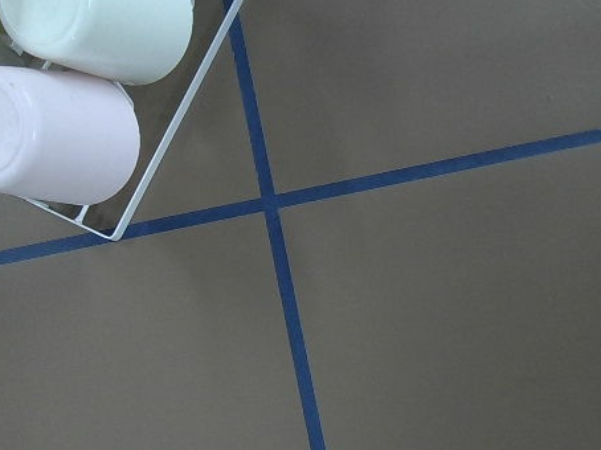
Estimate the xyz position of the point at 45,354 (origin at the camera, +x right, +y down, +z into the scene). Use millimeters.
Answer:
(-181, 92, 429)

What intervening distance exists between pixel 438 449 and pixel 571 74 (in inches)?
10.89

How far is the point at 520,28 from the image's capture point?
1.473 feet

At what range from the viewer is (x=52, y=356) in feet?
1.41

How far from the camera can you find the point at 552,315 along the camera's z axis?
16.64 inches

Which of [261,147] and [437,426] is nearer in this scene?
[437,426]

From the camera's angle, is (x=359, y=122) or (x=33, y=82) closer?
(x=33, y=82)

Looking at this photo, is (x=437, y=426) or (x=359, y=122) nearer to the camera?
(x=437, y=426)

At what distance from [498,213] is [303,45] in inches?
7.21

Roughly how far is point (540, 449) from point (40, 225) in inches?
15.00

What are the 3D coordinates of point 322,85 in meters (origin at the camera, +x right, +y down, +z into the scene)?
(0.016, -0.100, 0.448)

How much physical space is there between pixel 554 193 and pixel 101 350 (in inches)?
13.18

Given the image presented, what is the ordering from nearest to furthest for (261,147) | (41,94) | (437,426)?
(41,94) → (437,426) → (261,147)

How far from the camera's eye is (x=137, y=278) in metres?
0.43

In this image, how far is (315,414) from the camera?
418 mm

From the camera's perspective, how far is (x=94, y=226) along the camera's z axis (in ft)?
1.43

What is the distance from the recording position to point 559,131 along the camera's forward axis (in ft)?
1.44

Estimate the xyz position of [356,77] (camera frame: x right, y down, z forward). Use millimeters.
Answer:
(40, -106, 448)

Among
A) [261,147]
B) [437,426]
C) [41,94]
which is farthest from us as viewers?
[261,147]

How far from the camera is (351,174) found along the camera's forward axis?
1.441 ft

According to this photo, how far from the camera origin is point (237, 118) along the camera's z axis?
1.466 feet

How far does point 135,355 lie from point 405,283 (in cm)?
19.6

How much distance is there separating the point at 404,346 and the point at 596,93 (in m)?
0.22
